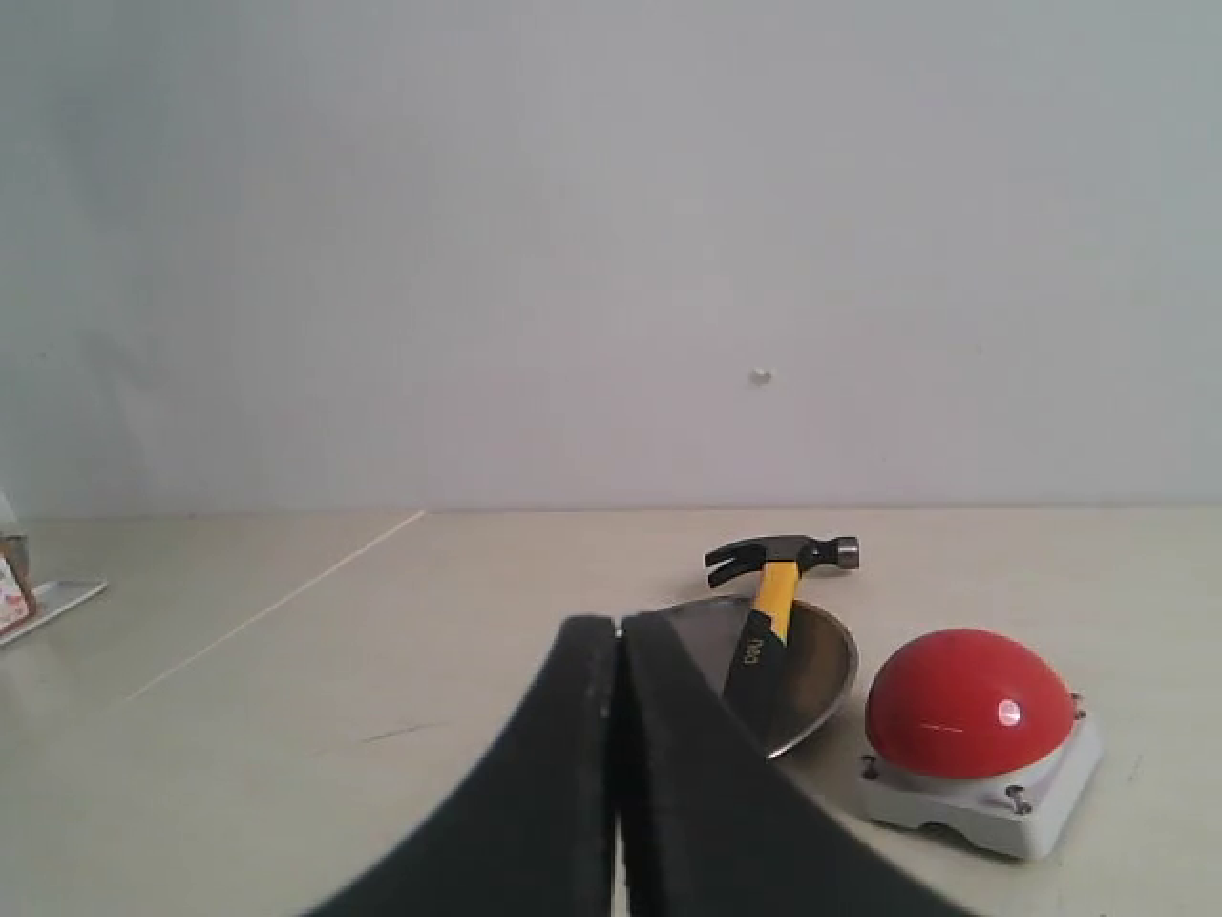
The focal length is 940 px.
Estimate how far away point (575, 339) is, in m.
0.89
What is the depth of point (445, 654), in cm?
76.7
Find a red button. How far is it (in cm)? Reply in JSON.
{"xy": [965, 705], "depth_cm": 42.1}
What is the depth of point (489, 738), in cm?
63.0
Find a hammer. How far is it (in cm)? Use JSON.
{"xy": [783, 558], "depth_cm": 67.7}
